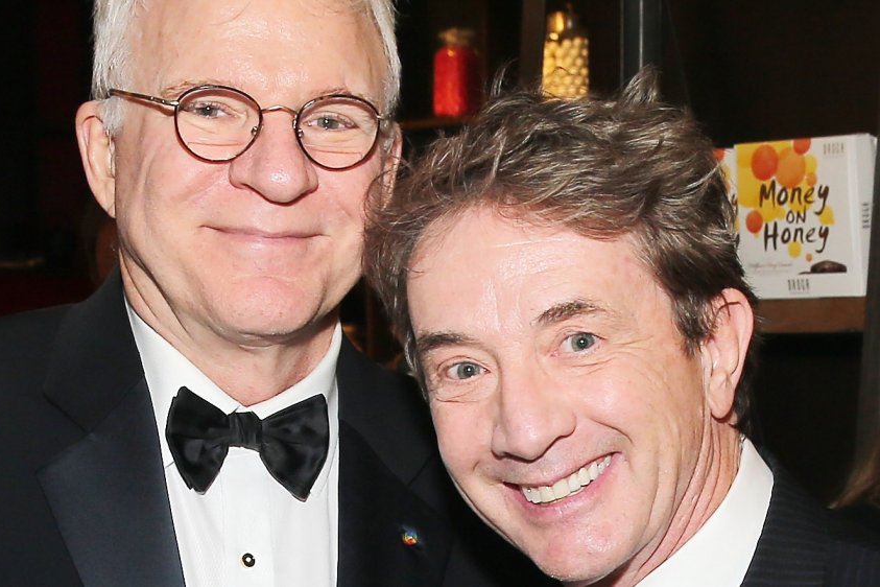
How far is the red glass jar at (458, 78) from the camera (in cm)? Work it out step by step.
Endpoints: (456, 27), (456, 118)
True span ≈ 31.5 cm
Apparent span = 118 - 27 = 91 px
Focal length ≈ 1280 px
Distance = focal length × true span / apparent span = 1280 × 31.5 / 91 = 443.1 cm
